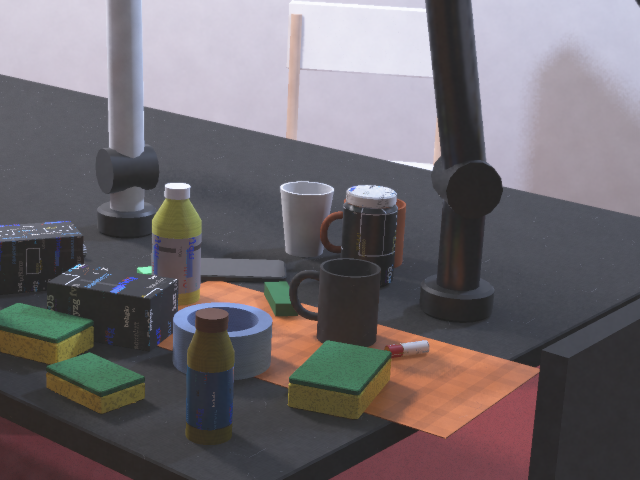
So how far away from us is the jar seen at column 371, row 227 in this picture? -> Depth: 1.59 meters.
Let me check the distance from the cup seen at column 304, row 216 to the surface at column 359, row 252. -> Roughly 0.14 meters.
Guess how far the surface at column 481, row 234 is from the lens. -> Looks like 1.51 meters.
